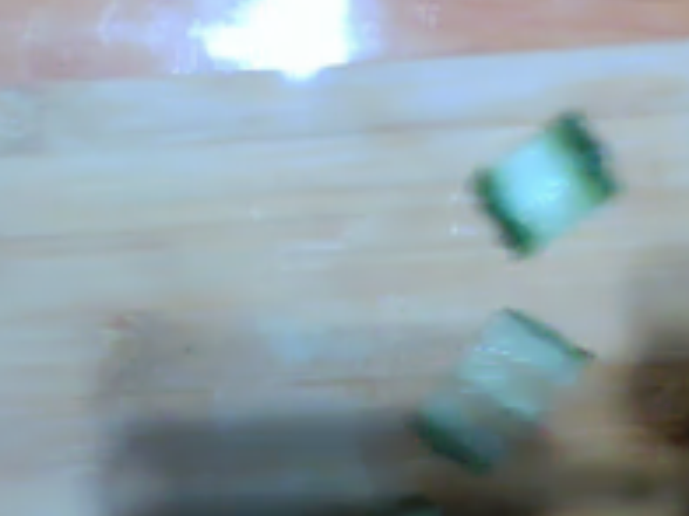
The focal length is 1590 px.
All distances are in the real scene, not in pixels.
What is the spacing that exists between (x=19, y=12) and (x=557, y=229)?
137 mm

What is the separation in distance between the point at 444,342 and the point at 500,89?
5.9cm

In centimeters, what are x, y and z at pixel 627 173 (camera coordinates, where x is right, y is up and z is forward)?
(6.3, 1.9, 37.0)

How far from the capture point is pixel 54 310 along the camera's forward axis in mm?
364

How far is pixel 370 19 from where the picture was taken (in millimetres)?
383

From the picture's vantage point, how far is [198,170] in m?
0.366

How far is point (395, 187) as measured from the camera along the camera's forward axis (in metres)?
0.369

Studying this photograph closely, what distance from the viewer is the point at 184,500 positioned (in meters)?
0.368

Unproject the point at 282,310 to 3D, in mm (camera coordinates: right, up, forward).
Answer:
(-14, -12, 368)

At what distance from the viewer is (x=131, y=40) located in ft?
1.245

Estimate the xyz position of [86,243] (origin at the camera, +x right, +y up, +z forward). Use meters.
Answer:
(-0.060, 0.003, 0.364)

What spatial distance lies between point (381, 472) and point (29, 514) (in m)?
0.082

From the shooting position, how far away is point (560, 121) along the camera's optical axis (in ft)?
1.213

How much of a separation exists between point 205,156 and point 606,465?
115mm

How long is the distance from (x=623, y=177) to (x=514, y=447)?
66mm

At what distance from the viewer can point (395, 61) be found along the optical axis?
36.8 centimetres

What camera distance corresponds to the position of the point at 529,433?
0.372 metres
